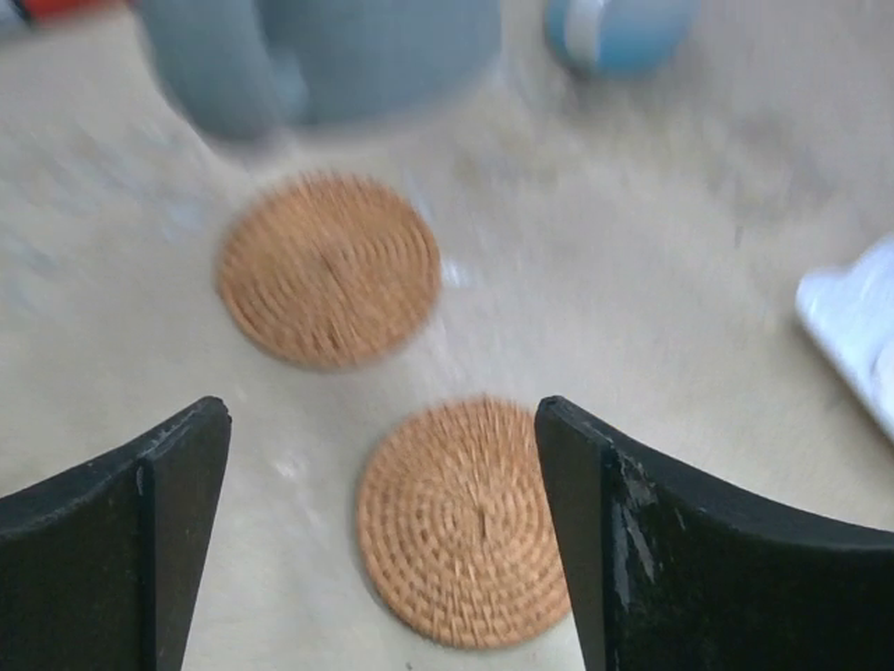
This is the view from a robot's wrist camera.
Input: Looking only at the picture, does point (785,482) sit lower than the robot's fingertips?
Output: Yes.
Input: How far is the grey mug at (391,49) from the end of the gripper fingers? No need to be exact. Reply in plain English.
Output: It's 8 cm.
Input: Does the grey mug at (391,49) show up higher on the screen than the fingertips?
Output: Yes.
